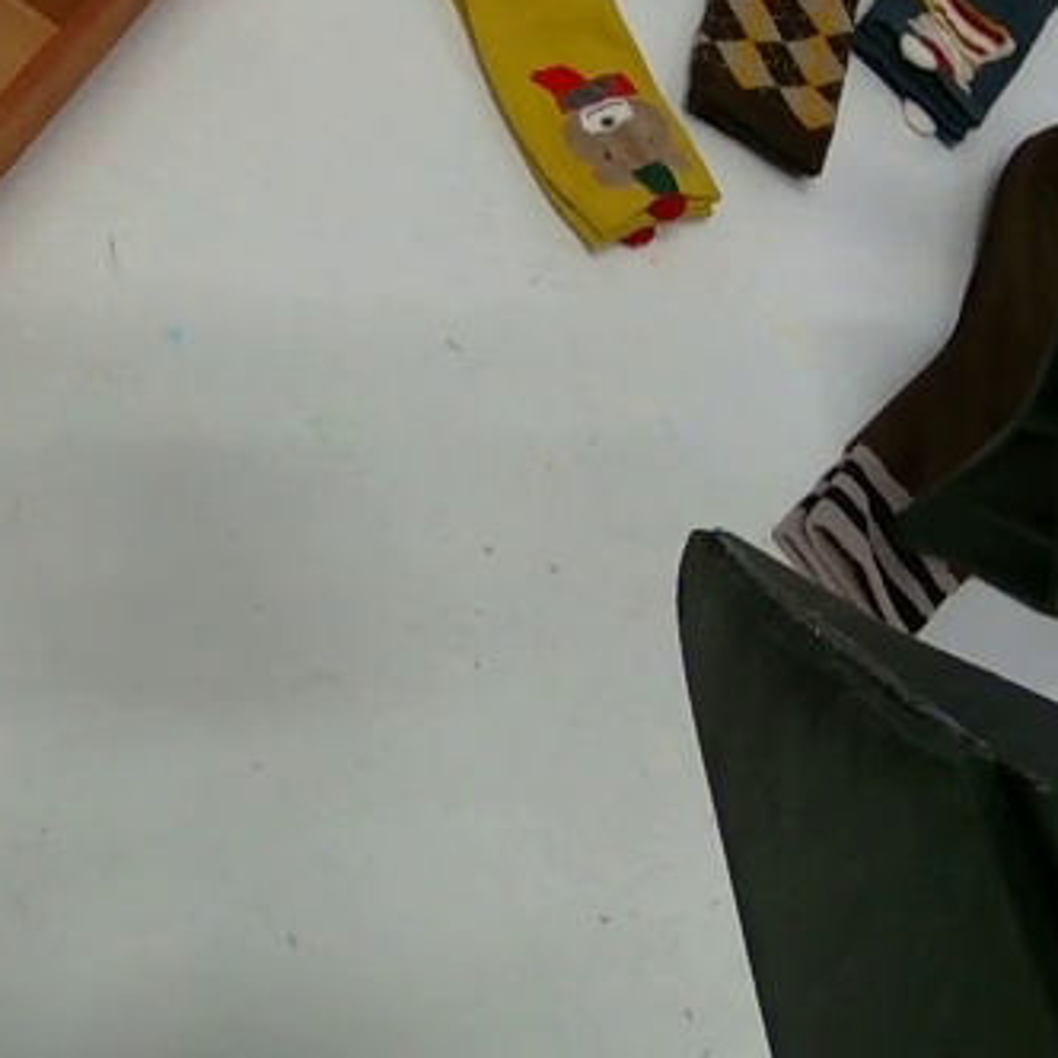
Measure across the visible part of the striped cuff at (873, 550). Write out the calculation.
Actual span: about 7.0 cm
Endpoints: (814, 490), (933, 610)
Span in pixels = sqrt((933 - 814)^2 + (610 - 490)^2) = 169 px
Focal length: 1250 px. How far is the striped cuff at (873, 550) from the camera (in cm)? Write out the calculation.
Distance from the camera = focal length * actual span / span in pixels = 1250 * 7.0 / 169 = 51.8 cm
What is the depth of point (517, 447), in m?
0.454
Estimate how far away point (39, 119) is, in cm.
40.7
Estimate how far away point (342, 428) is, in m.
0.428
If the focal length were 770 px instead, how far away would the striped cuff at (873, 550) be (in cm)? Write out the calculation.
Distance from the camera = focal length * actual span / span in pixels = 770 * 7.0 / 169 = 31.9 cm
